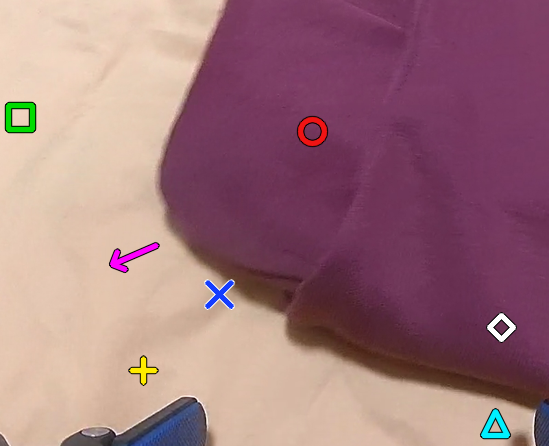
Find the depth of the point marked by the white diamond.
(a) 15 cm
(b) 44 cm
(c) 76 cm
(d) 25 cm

(a) 15 cm

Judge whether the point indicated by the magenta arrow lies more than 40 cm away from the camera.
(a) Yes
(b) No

(b) No

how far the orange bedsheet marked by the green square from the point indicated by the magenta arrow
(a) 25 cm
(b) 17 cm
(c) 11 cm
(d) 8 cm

(c) 11 cm

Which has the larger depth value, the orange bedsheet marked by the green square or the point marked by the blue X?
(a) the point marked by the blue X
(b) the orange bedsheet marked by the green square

(b) the orange bedsheet marked by the green square

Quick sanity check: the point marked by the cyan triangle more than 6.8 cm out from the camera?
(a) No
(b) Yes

(b) Yes

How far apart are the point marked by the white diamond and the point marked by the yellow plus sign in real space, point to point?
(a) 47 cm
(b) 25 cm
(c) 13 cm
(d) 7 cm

(c) 13 cm

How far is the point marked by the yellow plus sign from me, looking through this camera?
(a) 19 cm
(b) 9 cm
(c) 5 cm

(a) 19 cm

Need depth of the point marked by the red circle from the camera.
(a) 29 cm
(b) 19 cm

(b) 19 cm

